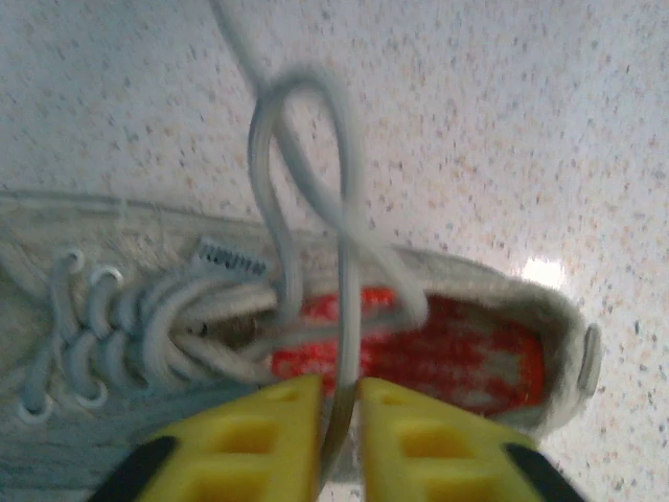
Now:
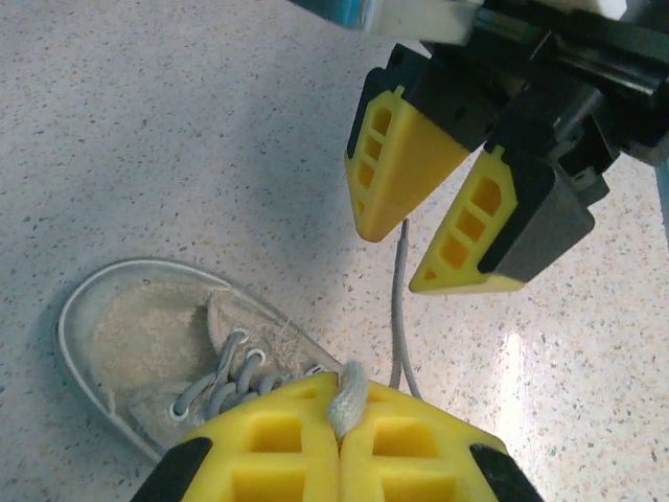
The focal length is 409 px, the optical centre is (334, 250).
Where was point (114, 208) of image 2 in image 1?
[33, 62]
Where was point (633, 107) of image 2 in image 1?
moved
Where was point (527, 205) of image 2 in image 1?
moved
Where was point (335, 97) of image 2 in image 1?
out of view
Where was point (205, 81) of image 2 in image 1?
out of view
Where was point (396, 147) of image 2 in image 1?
out of view
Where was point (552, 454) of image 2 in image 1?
[617, 488]
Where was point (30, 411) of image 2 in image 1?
out of view
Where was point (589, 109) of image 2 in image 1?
moved
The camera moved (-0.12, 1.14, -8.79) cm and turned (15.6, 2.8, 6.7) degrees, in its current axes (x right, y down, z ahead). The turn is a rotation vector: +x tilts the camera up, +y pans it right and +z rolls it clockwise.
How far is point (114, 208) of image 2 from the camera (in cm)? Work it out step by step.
Same point in image 1: (33, 62)
Lens distortion: small
Without the rotation = (33, 62) rotated by (-15.6, -2.8, -6.7) degrees = (11, 215)
Parallax in x = 11 - 114 = -103 px
Pixels from centre = 11 - 334 = -323 px
Depth = (focal length * move right - pixels from centre * move ahead) / parallax = (409 * (-0.12) - (-323) * (-8.79)) / (-103) = (-49.08 - 2839.17) / (-103) = -2888.25 / (-103) = 28.0 cm
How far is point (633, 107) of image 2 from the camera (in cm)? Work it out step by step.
Same point in image 1: it moved, so can't triangulate
Depth ~ 11.1 cm
